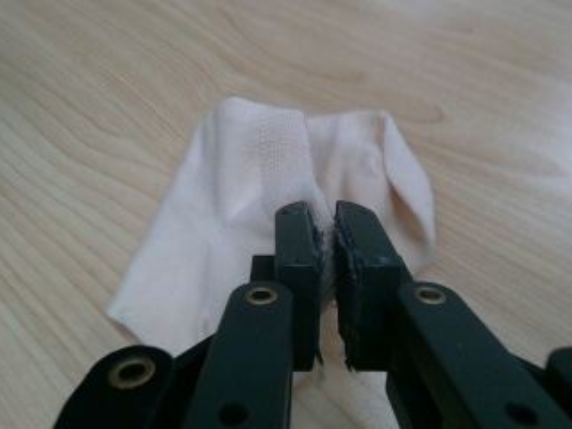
Query: Is distance camera to the spot at (x=131, y=315) smaller than 10 inches?
[A] No [B] Yes
Result: B
Query: Say whether the spot at (x=342, y=47) is located less than 15 inches from the camera that shot this.
[A] No [B] Yes
Result: B
Query: Say how far the crumpled sock at (x=243, y=206) is from the spot at (x=120, y=363).
[A] 4.6 inches [B] 2.4 inches
Result: B
Query: The spot at (x=544, y=188) to the spot at (x=390, y=204), how far?
[A] 4.9 inches [B] 2.6 inches
Result: B
